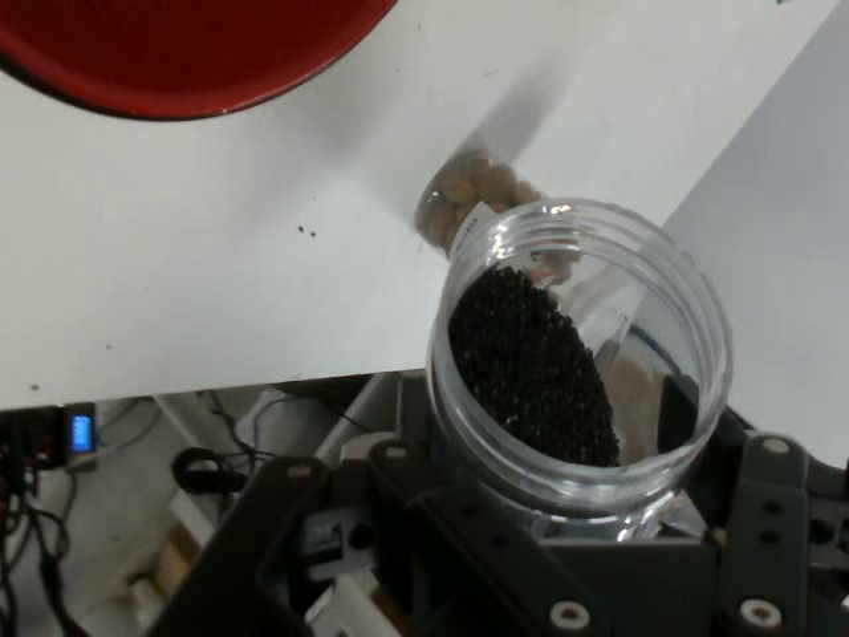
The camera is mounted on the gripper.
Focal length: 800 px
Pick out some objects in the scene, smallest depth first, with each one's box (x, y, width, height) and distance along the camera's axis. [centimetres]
red bowl: [0, 0, 395, 119], 20.1 cm
jar of brown nuts: [417, 151, 126, 104], 43.0 cm
black device with display: [0, 403, 96, 67], 71.3 cm

